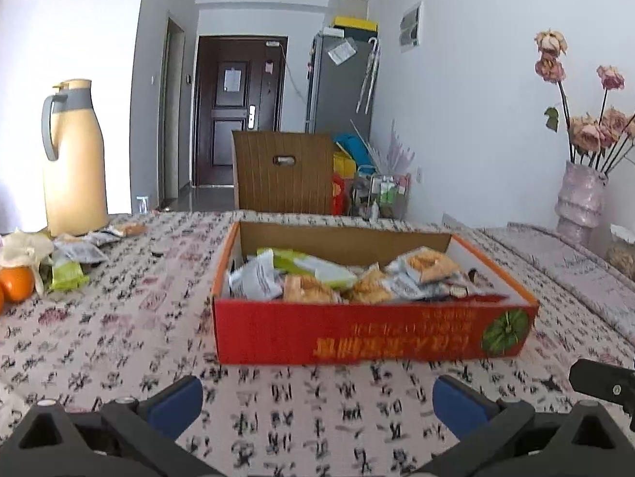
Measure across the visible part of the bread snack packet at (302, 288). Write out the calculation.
True span ≈ 4.8 cm
Endpoints: (284, 287), (335, 292)
Span in the image = √((335 − 284)² + (292 − 287)²) = 51 px
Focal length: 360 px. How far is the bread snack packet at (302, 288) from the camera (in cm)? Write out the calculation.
Depth = focal length × true span ÷ span in the image = 360 × 4.8 ÷ 51 = 33.9 cm
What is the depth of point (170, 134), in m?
3.502
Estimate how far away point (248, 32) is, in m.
3.724
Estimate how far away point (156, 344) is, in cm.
32.8
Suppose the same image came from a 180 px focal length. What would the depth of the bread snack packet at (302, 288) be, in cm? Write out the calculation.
Depth = focal length × true span ÷ span in the image = 180 × 4.8 ÷ 51 = 16.9 cm
